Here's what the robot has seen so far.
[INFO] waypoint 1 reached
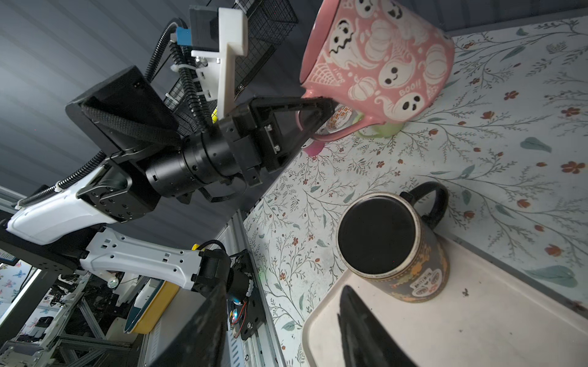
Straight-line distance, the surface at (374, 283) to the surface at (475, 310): 0.12 m.
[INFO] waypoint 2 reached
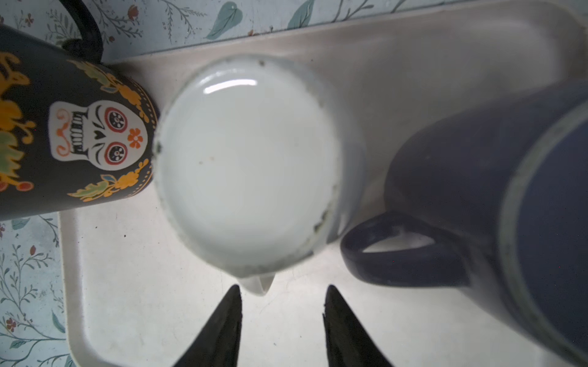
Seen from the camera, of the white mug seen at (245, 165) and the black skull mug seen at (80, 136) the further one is the black skull mug.
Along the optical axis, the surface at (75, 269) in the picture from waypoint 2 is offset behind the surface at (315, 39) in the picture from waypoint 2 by 0.06 m.
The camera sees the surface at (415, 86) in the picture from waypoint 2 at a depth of 0.13 m.
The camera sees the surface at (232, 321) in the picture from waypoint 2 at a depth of 0.08 m.
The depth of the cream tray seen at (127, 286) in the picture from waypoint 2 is 0.19 m.
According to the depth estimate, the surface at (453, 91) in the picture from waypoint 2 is 0.13 m from the camera.
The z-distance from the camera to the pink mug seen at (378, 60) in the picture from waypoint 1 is 0.16 m.
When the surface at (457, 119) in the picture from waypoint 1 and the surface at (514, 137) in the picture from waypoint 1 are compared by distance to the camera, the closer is the surface at (514, 137) in the picture from waypoint 1.
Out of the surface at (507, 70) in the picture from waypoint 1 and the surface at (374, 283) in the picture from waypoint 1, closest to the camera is the surface at (374, 283) in the picture from waypoint 1.
